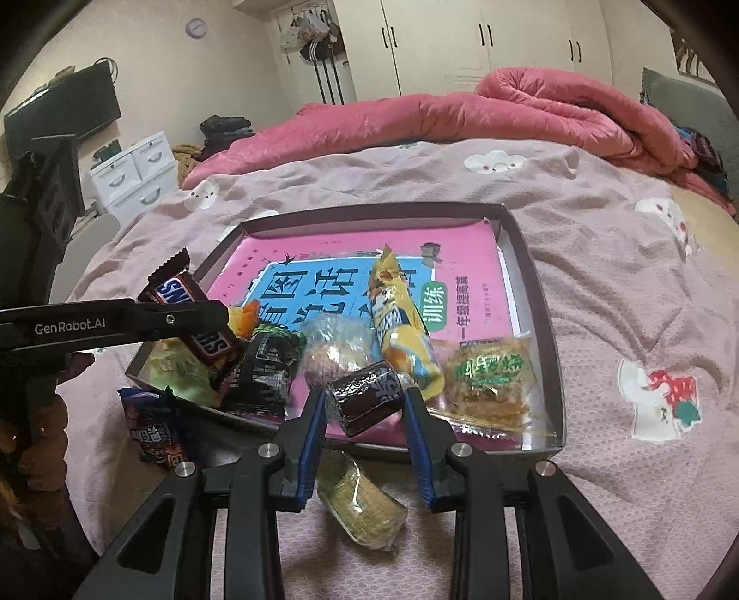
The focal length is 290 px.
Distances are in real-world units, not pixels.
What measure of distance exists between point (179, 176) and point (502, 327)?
1.771 metres

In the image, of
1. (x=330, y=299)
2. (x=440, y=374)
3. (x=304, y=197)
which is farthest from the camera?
(x=304, y=197)

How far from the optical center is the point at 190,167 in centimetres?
123.4

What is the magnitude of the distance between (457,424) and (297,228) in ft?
0.881

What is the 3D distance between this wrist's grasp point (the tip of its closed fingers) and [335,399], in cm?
2.4

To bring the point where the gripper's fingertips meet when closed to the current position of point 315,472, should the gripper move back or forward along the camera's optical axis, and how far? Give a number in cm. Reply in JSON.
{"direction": "back", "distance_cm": 4.6}

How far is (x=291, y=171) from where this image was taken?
1.435ft

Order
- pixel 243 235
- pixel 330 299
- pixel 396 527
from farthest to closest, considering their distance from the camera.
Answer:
pixel 243 235
pixel 330 299
pixel 396 527

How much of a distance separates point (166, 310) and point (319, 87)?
3456mm

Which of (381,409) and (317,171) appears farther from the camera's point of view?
(317,171)

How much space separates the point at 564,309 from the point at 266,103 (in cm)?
326.0

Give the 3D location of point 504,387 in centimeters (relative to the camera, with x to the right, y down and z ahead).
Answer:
(6.3, 2.9, 11.6)

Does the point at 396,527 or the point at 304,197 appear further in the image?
the point at 304,197

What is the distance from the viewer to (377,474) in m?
0.131

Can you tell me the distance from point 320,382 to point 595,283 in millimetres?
216

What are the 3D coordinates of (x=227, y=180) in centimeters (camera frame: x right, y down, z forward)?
(-28.3, -29.1, 47.4)

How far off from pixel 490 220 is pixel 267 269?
228mm

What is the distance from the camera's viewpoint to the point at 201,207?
0.480m

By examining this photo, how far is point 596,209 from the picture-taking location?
9.23 inches

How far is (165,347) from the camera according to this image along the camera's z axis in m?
0.170

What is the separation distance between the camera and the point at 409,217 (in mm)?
268

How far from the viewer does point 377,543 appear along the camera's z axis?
8.9cm

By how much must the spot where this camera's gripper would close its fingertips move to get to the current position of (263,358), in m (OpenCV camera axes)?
(-0.061, -0.016, 0.028)

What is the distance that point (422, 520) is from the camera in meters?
0.111

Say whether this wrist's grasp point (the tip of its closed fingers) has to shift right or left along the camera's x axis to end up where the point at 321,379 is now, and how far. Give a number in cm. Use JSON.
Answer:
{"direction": "left", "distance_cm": 2.4}

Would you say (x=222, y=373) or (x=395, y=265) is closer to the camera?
(x=222, y=373)

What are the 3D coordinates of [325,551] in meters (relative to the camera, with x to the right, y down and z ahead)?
(-0.020, 0.114, 0.106)
